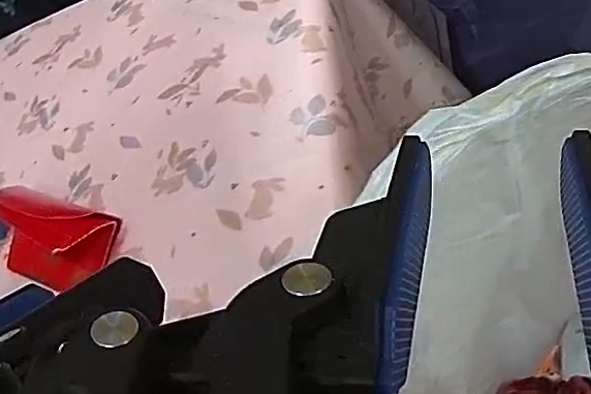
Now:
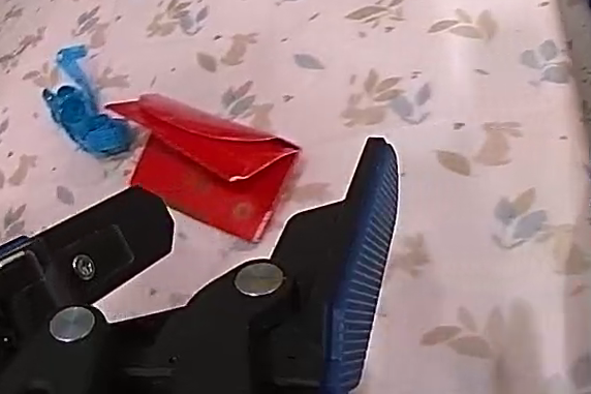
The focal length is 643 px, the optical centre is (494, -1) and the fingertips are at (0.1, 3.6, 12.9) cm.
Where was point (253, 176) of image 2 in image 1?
[73, 248]
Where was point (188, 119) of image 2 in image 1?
[31, 205]
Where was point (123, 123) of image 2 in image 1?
out of view
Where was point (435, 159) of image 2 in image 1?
[216, 218]
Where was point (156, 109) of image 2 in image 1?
[7, 199]
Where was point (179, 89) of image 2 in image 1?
[39, 179]
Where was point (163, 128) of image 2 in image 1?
[10, 215]
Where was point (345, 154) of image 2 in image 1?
[153, 220]
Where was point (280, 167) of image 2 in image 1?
[101, 237]
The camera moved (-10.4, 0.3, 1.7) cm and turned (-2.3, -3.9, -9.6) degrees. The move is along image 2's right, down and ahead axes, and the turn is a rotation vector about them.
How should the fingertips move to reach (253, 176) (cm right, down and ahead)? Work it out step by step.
Match in image 1: (73, 248)
Lens distortion: too large to triangulate
Depth ≈ 27.0 cm
Right of the camera ≈ -10.9 cm
Down from the camera ≈ 8.1 cm
From the fingertips = (right, down, depth) − fingertips = (-10.9, 8.1, 27.0) − (0.1, 3.6, 12.9) = (-11.0, 4.5, 14.1) cm
Between the fingers? no
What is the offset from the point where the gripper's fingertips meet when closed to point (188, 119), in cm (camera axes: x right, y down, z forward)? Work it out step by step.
Match in image 1: (31, 205)
Lens distortion: too large to triangulate
Depth ≈ 26.8 cm
Right of the camera ≈ -14.1 cm
Down from the camera ≈ 5.5 cm
From the fingertips = (right, down, depth) − fingertips = (-14.1, 5.5, 26.8) − (0.1, 3.6, 12.9) = (-14.2, 1.9, 13.9) cm
Between the fingers? no
